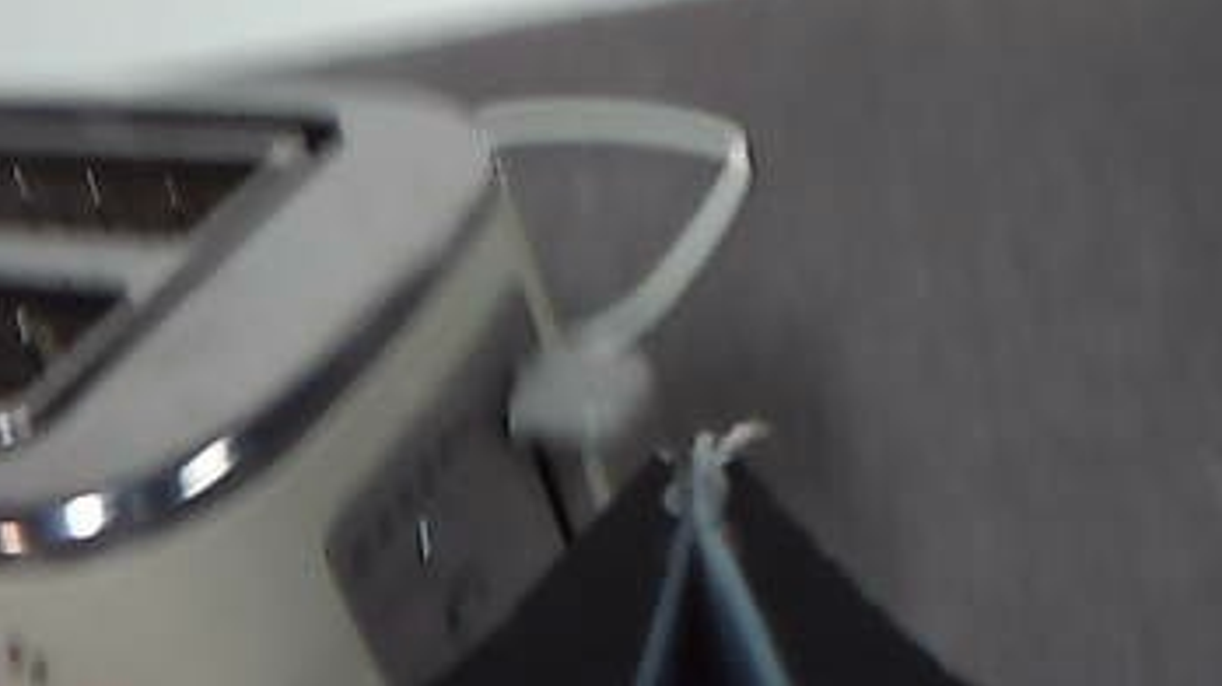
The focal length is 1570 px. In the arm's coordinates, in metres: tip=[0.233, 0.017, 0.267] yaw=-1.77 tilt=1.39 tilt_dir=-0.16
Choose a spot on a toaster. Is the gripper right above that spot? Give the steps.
Toaster: at (36, 439)
Where the gripper would land: below the image
Offset right in the image ≈ -0.143 m
Offset up in the image ≈ 0.123 m
Image right, in the arm's axes = (cos(yaw), sin(yaw)) = (cos(-1.77), sin(-1.77)) = (-0.198, -0.980)
Image up, in the arm's axes = (-sin(yaw), cos(yaw)) = (0.980, -0.198)
Move = offset right × image right + offset up × image up = -0.143 × (-0.198, -0.980) + 0.123 × (0.980, -0.198) = (0.149, 0.116) m
Target = tip + move = (0.233, 0.017) + (0.149, 0.116) = (0.382, 0.133) m
Length of the move = √(0.149² + 0.116²) = 0.189 m
Lined up (within 0.02 m)? 0.189 ≥ 0.02, so no
